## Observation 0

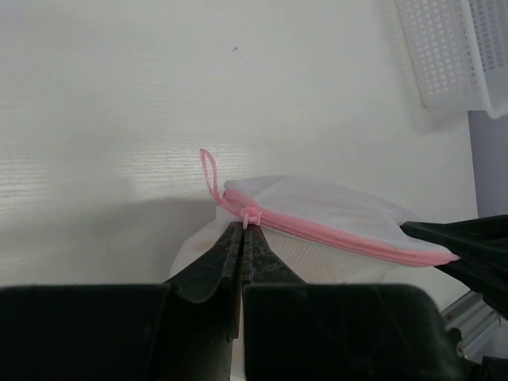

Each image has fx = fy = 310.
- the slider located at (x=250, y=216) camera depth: 5.6 inches
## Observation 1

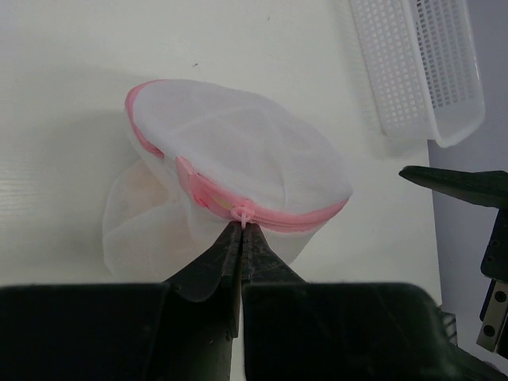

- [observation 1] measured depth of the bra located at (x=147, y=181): 11.5 inches
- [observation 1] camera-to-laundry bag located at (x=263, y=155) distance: 6.7 inches
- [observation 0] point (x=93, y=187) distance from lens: 9.3 inches
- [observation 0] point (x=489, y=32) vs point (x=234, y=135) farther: point (x=489, y=32)
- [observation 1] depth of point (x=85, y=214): 10.4 inches
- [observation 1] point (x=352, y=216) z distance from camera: 19.7 inches
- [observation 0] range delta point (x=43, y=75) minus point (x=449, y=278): -13.8 inches
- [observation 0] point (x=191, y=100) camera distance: 11.3 inches
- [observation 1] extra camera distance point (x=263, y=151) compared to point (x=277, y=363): 5.6 inches
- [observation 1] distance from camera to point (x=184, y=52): 13.1 inches
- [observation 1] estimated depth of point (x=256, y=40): 15.6 inches
